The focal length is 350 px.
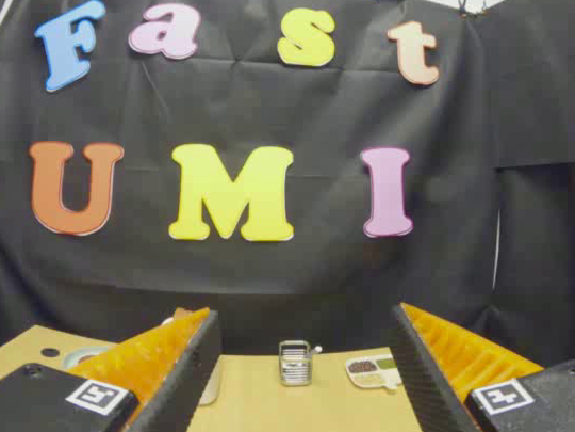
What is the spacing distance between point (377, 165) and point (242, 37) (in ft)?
2.045

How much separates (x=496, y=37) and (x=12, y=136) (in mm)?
1746

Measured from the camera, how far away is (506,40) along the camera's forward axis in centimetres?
91.9

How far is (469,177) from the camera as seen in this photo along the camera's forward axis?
1030 millimetres

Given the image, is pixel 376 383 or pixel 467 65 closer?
pixel 376 383

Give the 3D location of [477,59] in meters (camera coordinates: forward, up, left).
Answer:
(1.046, 0.660, -0.717)

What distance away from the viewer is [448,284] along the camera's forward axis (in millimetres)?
1018

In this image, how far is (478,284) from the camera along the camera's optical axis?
1.034 meters

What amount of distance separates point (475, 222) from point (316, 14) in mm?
966

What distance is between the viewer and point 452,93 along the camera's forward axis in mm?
1034

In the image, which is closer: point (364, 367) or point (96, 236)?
point (364, 367)

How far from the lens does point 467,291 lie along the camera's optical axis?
40.50 inches

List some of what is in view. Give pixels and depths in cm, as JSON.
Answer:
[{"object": "small metal container", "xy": [295, 363], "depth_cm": 72.2}]

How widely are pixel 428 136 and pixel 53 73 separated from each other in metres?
1.249

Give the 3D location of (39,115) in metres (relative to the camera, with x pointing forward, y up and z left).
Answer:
(0.854, 0.331, 0.790)

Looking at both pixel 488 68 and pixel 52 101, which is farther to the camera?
pixel 488 68

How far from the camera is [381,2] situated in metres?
1.026

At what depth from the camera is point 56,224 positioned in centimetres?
86.2
